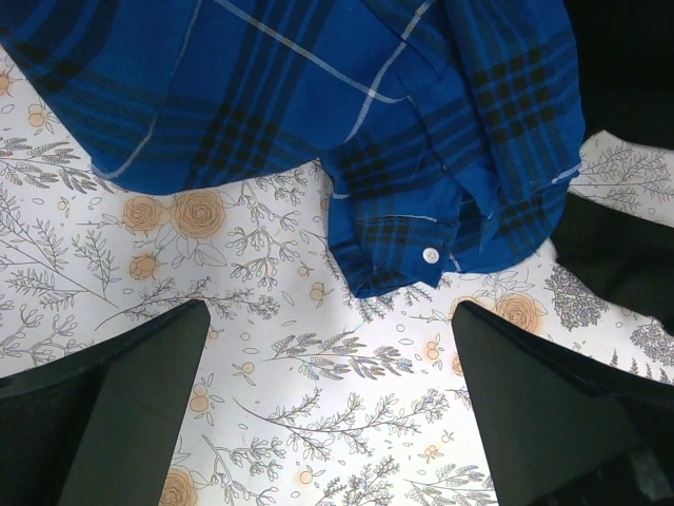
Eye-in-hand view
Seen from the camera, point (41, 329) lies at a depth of 28.4 centimeters.
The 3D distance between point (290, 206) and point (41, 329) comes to 19.6 centimeters.
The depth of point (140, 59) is 13.7 centimeters.
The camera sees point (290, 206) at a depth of 31.3 centimeters.
